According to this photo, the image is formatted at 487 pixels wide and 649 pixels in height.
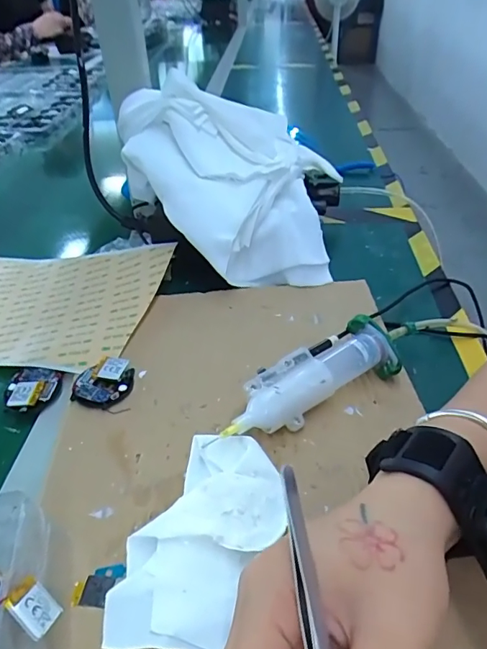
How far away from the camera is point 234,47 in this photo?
249.3 cm

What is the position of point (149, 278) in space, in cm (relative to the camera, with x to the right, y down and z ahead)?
(-8.9, -4.3, 44.9)

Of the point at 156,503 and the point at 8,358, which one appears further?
the point at 8,358

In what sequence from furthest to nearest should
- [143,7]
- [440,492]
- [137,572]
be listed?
[143,7] > [137,572] > [440,492]

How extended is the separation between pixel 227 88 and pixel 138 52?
1.305 m

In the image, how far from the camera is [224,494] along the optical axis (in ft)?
0.874

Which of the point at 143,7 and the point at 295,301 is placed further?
the point at 143,7

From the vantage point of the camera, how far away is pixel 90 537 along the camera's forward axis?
0.260 meters

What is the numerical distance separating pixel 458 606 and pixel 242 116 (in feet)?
1.507

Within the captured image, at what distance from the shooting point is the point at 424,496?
0.203 meters

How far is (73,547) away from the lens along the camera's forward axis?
25.6 centimetres

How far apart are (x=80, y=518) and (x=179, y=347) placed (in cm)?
15.5

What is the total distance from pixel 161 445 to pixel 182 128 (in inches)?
12.13

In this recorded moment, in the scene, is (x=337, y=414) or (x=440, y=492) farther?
(x=337, y=414)

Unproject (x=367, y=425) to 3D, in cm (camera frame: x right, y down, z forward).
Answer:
(8.4, 6.8, 32.0)

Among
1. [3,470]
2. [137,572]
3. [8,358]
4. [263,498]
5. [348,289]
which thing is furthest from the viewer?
[348,289]

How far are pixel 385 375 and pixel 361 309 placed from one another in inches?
3.31

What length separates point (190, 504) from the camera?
0.856 feet

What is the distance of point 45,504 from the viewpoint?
277 mm

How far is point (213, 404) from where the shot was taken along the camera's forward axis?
33.6cm

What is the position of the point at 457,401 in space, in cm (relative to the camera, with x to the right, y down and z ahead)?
(12.7, 4.5, 28.0)

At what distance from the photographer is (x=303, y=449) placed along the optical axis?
30.3cm

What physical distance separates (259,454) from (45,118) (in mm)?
990
